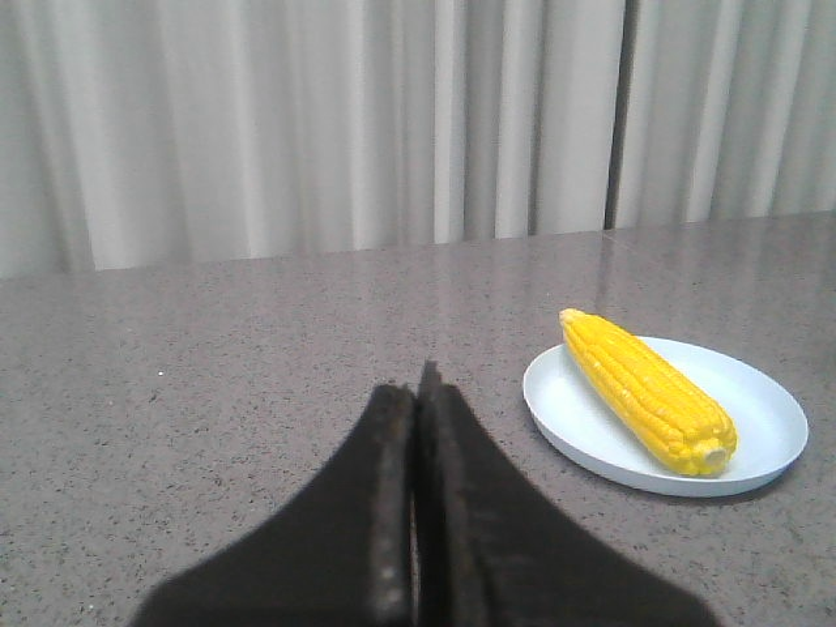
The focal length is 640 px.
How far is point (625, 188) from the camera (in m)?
0.894
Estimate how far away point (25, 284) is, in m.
0.733
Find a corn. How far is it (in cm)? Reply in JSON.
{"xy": [677, 421], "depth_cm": 38.8}
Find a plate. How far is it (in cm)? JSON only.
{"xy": [570, 412], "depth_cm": 46.1}
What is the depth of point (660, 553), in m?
0.341
